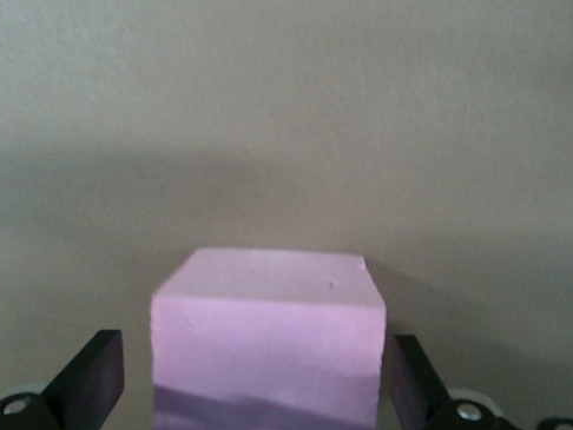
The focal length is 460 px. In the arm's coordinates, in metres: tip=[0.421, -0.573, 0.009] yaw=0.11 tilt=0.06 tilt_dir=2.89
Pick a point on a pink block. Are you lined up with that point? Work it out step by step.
Pink block: at (268, 337)
Where the gripper would land: (257, 356)
Gap right in the picture ≈ 0.007 m
Gap up in the picture ≈ 0.022 m
Picture right, in the arm's axes = (cos(yaw), sin(yaw)) = (cos(0.11), sin(0.11)) = (0.994, 0.110)
Picture up, in the arm's axes = (-sin(yaw), cos(yaw)) = (-0.110, 0.994)
Move = gap right × picture right + gap up × picture up = 0.007 × (0.994, 0.110) + 0.022 × (-0.110, 0.994) = (0.005, 0.023) m
Goal = tip + move = (0.421, -0.573) + (0.005, 0.023) = (0.426, -0.550) m
Distance to move = √(0.005² + 0.023²) = 0.024 m
Lined up (within 0.02 m)? 0.024 ≥ 0.02, so no
